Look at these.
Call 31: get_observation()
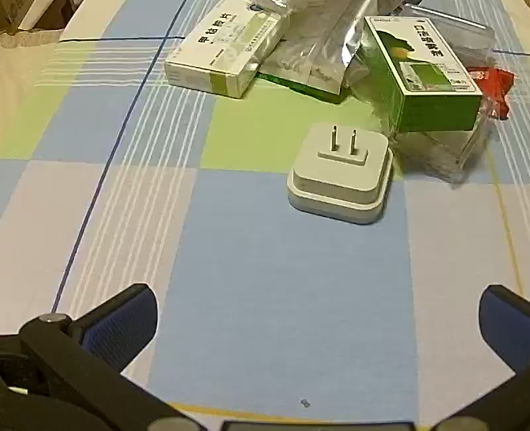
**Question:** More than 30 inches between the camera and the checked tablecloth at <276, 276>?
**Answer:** nope

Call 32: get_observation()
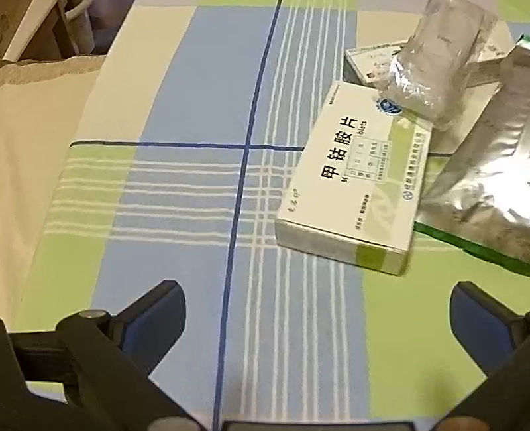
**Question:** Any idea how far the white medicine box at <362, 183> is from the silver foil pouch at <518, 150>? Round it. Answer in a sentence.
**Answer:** Measured in 3D, the distance from the white medicine box at <362, 183> to the silver foil pouch at <518, 150> is 4 inches.

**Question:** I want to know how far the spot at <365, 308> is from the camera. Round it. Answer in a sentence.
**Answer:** As far as I can tell, the spot at <365, 308> is 10 inches from the camera.

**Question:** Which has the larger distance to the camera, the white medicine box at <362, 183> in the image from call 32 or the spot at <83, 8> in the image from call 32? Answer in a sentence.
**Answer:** From the camera's viewpoint, the farther of the white medicine box at <362, 183> in the image from call 32 and the spot at <83, 8> in the image from call 32 is the spot at <83, 8> in the image from call 32.

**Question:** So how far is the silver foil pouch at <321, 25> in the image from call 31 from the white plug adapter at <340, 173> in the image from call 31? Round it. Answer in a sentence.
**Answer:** The Euclidean distance from the silver foil pouch at <321, 25> in the image from call 31 to the white plug adapter at <340, 173> in the image from call 31 measures 6 inches.

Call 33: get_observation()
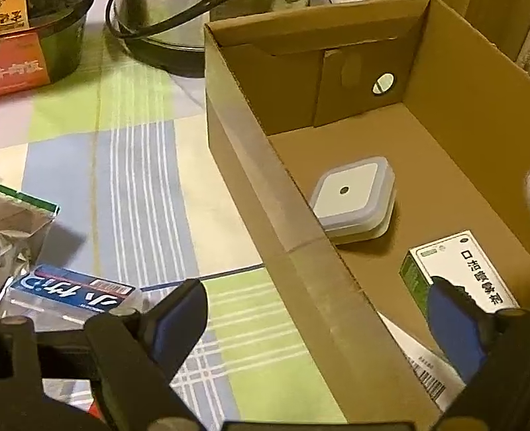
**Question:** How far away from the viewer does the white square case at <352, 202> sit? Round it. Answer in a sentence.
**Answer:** Looking through the camera, the white square case at <352, 202> is about 14 inches away.

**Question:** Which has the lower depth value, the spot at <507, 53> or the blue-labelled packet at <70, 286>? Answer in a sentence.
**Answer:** In the depth comparison of the spot at <507, 53> and the blue-labelled packet at <70, 286>, the closer one is the blue-labelled packet at <70, 286>.

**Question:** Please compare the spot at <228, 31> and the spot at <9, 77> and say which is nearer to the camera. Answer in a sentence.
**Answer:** The spot at <228, 31> and the spot at <9, 77> differ in depth, and the closer of them is the spot at <228, 31>.

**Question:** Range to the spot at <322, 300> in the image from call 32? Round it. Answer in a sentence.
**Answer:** The image puts the spot at <322, 300> in the image from call 32 at a depth of 10 inches.

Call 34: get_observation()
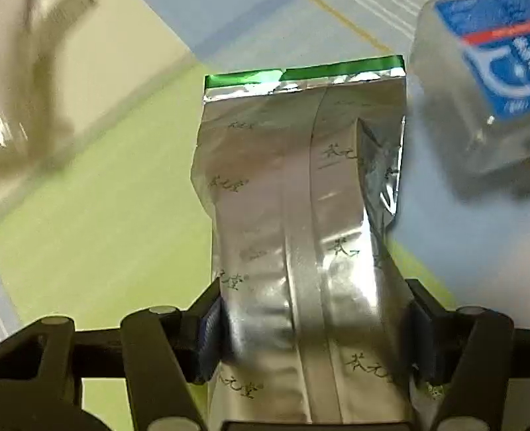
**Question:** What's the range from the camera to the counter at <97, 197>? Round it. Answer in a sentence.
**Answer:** The distance from the camera to the counter at <97, 197> comes out to 9 inches.

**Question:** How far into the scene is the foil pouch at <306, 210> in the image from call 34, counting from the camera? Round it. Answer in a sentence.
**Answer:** The camera sees the foil pouch at <306, 210> in the image from call 34 at a depth of 5 inches.

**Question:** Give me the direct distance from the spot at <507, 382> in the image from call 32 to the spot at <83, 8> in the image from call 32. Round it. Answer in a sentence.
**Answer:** The distance from the spot at <507, 382> in the image from call 32 to the spot at <83, 8> in the image from call 32 is 61 inches.

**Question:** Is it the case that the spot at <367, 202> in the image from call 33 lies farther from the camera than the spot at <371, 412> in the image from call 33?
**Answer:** yep

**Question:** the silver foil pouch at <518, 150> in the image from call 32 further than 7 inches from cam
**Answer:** yep

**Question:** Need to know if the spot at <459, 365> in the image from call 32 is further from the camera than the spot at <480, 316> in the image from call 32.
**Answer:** yep

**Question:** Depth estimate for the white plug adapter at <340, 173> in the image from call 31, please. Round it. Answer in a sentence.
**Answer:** The distance from the camera to the white plug adapter at <340, 173> in the image from call 31 is 12 inches.

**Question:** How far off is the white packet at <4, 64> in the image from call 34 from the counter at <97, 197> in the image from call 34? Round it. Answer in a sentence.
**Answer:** A straight line from the counter at <97, 197> in the image from call 34 to the white packet at <4, 64> in the image from call 34 would be 3 inches long.

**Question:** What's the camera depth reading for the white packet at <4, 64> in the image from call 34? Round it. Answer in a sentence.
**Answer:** Seen from the camera, the white packet at <4, 64> in the image from call 34 lies at a depth of 8 inches.

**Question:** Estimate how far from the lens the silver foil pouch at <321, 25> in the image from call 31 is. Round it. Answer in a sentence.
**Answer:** The silver foil pouch at <321, 25> in the image from call 31 lies at roughly 16 inches from the camera.

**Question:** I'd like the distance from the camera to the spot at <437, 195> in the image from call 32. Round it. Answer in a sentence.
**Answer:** From the lens, the spot at <437, 195> in the image from call 32 is about 11 inches away.

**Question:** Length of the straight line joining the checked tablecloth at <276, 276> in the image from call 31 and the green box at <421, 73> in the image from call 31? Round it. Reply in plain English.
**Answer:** Straight-line distance, the checked tablecloth at <276, 276> in the image from call 31 to the green box at <421, 73> in the image from call 31: 6 inches.

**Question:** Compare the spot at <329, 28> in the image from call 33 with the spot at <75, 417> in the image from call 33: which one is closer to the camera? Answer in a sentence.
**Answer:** Of the spot at <329, 28> in the image from call 33 and the spot at <75, 417> in the image from call 33, nearest the camera position is the spot at <75, 417> in the image from call 33.

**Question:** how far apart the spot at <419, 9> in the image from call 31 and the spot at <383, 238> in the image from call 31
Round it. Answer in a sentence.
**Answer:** The spot at <383, 238> in the image from call 31 lies at a distance from the spot at <419, 9> in the image from call 31 of about 9 inches.

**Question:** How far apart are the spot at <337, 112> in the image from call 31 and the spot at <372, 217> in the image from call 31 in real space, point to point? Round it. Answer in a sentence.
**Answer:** Between the spot at <337, 112> in the image from call 31 and the spot at <372, 217> in the image from call 31, the distance is 4 inches.

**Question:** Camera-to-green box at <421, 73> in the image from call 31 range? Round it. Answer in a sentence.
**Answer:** Seen from the camera, the green box at <421, 73> in the image from call 31 lies at a depth of 12 inches.

